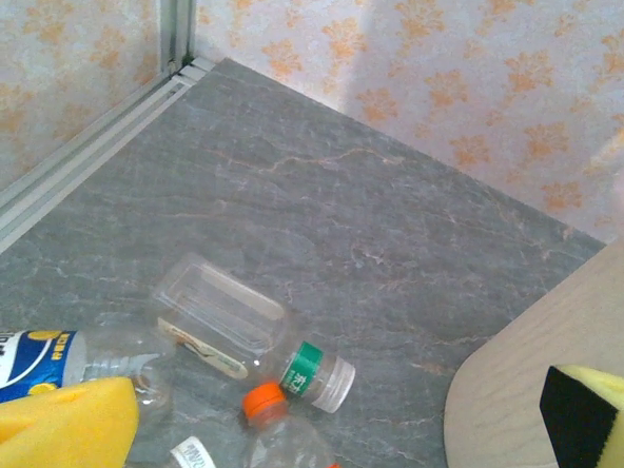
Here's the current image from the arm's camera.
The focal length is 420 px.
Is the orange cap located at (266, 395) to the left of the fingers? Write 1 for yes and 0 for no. 1
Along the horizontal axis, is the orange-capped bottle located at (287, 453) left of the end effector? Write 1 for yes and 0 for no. 1
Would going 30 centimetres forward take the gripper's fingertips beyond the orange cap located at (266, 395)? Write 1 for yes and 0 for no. 1
